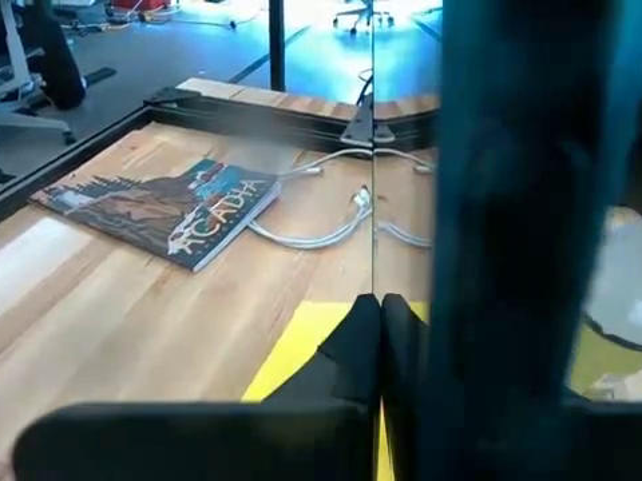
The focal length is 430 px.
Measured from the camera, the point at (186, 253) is 41.4 cm away.
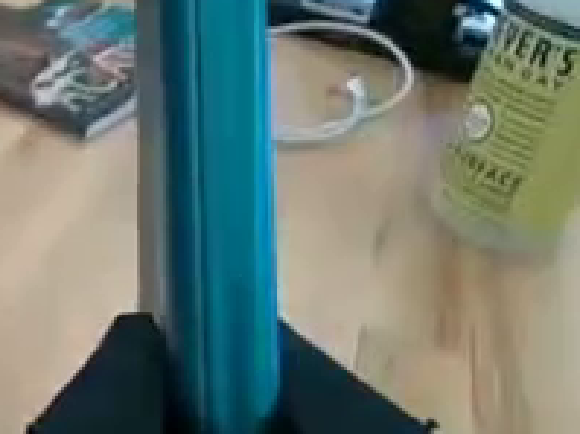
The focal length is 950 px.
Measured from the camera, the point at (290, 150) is 51.8 cm away.
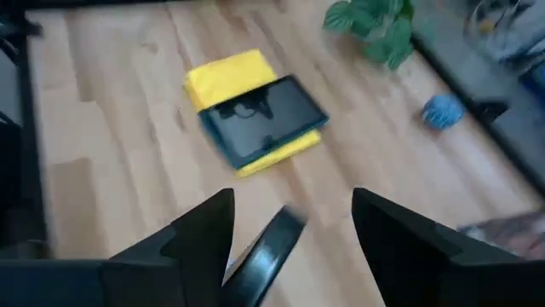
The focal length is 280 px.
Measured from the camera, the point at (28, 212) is 32.0 cm away.
